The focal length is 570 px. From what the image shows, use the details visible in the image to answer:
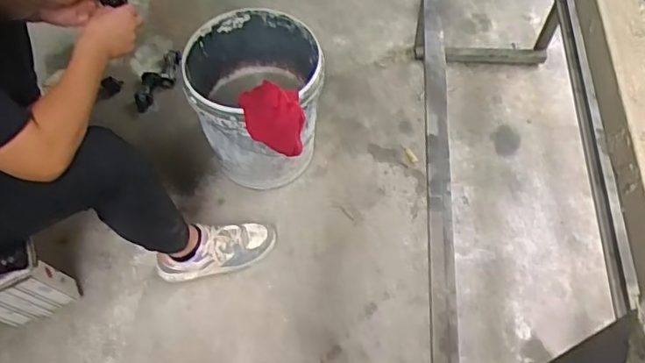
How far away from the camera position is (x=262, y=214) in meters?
1.39

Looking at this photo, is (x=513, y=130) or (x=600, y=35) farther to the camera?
(x=513, y=130)

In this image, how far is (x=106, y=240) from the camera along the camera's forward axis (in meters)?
1.33

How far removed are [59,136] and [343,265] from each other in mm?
731

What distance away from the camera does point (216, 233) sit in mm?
1273

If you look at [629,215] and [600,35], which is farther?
[600,35]

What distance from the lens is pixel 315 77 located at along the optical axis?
1207 mm

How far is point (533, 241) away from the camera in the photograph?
1.42m

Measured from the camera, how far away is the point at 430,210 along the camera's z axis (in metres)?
1.18

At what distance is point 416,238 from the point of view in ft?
4.58

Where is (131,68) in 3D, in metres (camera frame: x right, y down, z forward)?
(-0.526, -0.310, 1.561)

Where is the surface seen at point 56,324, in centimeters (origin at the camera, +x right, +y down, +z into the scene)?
(-57.3, 30.8, 122.2)

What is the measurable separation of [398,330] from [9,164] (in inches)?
33.98

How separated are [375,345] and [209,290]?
397 millimetres

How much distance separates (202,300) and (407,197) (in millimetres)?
565

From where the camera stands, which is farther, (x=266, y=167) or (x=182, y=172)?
(x=182, y=172)

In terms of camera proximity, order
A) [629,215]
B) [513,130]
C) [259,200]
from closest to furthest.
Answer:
[629,215]
[259,200]
[513,130]

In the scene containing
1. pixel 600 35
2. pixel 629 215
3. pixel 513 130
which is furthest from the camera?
pixel 513 130

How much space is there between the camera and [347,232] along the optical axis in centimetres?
139.8

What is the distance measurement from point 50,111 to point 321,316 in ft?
2.39

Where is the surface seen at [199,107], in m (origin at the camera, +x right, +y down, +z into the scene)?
(-0.253, -0.152, 1.165)

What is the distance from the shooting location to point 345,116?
153.8 cm

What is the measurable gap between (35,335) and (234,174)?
0.55m
